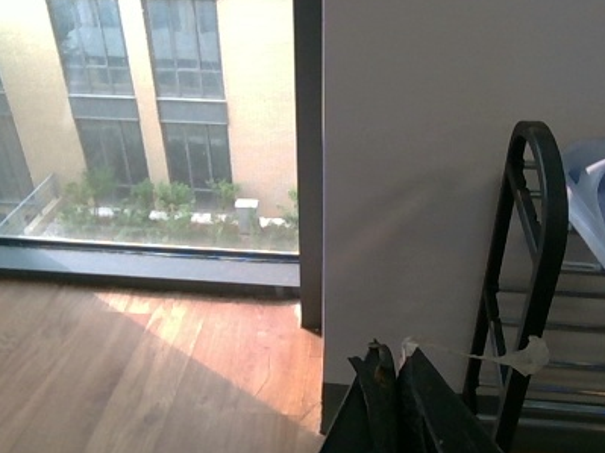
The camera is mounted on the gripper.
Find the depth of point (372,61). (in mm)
577

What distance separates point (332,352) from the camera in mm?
822

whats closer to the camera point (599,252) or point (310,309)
point (599,252)

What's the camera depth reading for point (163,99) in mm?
1078

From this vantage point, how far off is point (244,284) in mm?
1205

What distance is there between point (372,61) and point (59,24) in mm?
675

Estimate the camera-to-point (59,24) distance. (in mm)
1028

